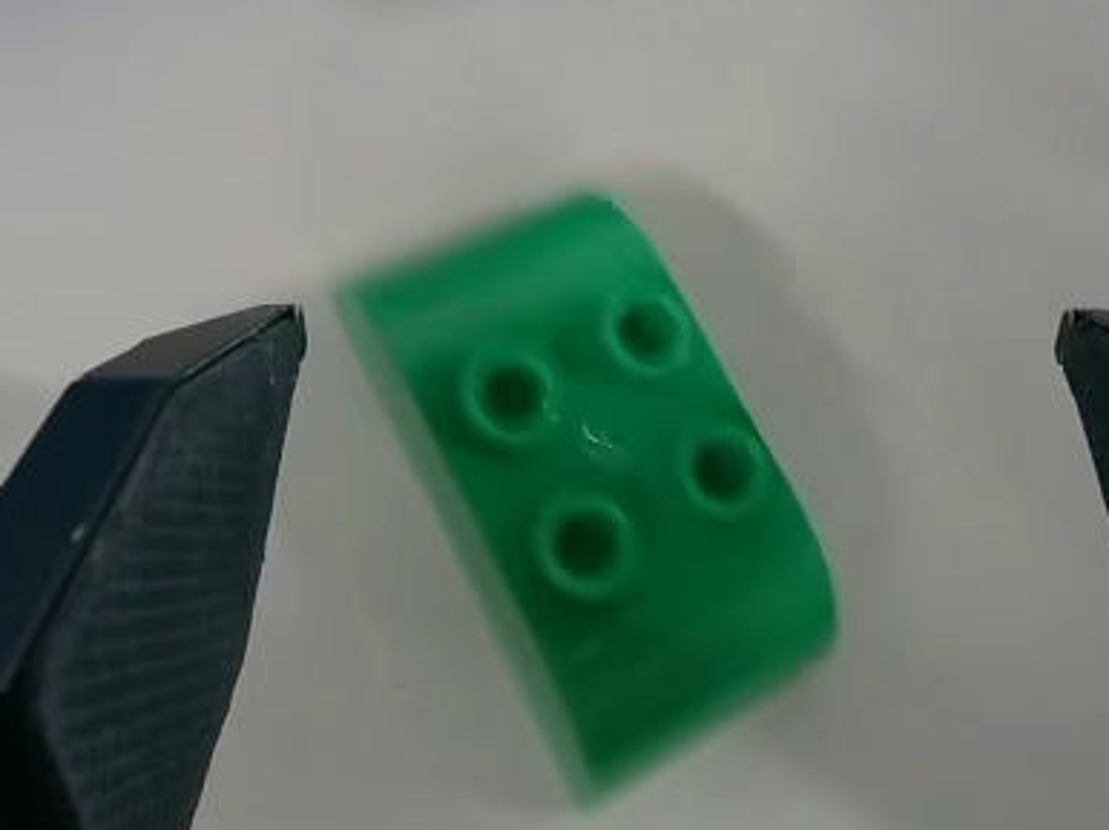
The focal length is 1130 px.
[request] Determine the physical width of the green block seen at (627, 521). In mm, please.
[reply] 36mm
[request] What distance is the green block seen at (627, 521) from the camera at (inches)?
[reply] 5in
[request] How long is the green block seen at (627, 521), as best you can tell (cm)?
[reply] 6cm
